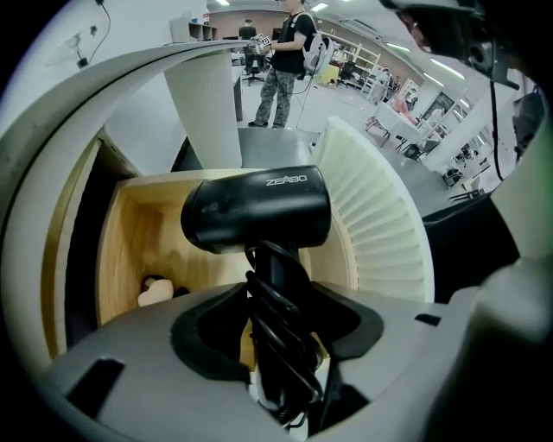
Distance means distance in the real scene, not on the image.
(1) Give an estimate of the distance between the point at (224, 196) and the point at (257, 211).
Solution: 1.2 inches
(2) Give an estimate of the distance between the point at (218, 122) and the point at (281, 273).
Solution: 27.8 inches
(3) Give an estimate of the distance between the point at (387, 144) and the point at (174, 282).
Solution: 115.3 inches
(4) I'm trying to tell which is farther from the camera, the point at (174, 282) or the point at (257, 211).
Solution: The point at (174, 282)
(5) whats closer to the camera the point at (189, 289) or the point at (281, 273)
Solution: The point at (281, 273)
